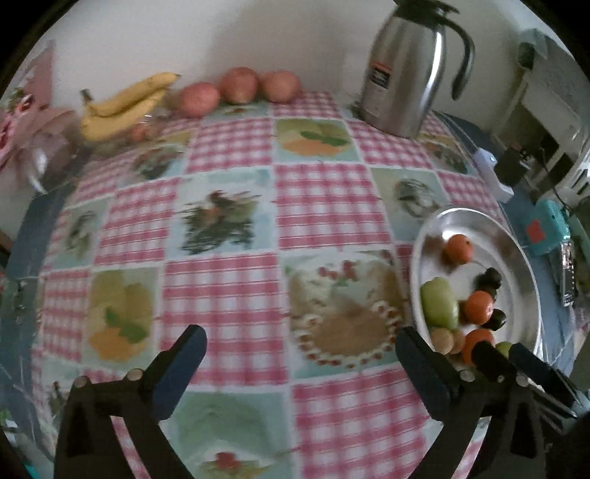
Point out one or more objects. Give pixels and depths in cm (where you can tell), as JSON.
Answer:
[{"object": "steel bowl", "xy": [517, 255]}, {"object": "steel thermos jug", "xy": [406, 70]}, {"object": "green mango", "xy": [439, 303], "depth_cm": 16.4}]

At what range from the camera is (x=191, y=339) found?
87 millimetres

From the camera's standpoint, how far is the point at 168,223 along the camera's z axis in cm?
23.5

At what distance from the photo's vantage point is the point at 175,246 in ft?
0.724

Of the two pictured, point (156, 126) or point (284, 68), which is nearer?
point (156, 126)

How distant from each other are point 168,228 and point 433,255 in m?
0.300

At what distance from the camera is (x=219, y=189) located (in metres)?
0.259

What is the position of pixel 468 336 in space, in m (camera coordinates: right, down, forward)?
(0.170, 0.090, 0.160)

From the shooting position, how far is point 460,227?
232mm

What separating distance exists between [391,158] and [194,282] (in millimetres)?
302

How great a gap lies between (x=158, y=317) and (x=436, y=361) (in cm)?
22.2

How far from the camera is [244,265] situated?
0.212 m

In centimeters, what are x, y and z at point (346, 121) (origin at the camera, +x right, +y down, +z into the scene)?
(8.7, -20.5, 34.7)

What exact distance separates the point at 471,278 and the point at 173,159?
0.430 metres

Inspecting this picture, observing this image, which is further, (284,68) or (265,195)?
(284,68)

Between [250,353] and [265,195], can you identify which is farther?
[265,195]

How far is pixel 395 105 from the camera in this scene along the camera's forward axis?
0.293m

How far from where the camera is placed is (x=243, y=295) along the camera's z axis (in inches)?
7.79
